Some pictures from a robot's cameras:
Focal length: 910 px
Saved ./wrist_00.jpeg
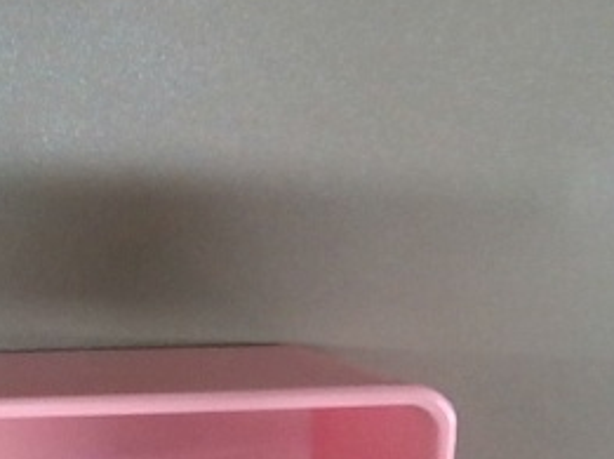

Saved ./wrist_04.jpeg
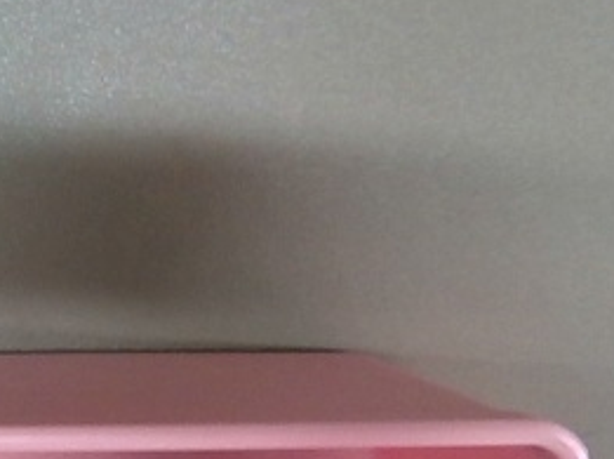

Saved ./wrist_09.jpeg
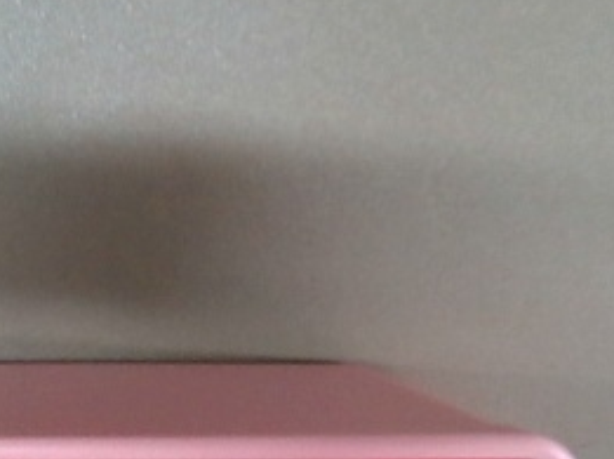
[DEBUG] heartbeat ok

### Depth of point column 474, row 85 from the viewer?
198 mm

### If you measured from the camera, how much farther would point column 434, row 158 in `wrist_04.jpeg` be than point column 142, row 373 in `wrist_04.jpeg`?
34 mm

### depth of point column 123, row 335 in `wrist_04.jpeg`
183 mm

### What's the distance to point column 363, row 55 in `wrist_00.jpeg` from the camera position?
225 mm

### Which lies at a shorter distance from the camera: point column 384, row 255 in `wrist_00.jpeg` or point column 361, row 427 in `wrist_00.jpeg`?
point column 361, row 427 in `wrist_00.jpeg`

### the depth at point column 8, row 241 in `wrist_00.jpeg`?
208 mm

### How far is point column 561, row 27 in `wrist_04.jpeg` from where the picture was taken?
198 mm

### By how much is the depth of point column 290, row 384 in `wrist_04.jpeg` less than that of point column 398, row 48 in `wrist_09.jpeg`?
38 mm

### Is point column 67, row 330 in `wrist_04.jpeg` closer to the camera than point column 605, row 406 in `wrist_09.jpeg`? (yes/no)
yes

